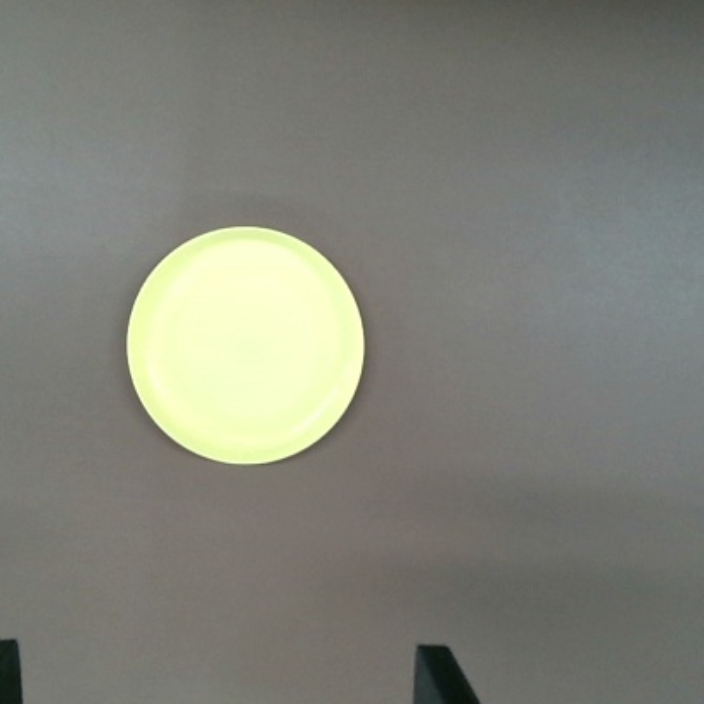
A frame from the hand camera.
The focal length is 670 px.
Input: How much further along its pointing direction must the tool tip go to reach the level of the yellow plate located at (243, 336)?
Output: That'd be 38.2 centimeters.
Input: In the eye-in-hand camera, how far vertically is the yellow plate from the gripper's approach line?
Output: You need 8.1 centimeters up.
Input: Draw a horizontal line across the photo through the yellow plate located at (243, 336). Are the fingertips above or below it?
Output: The fingertips appear below the yellow plate located at (243, 336) in the photo.
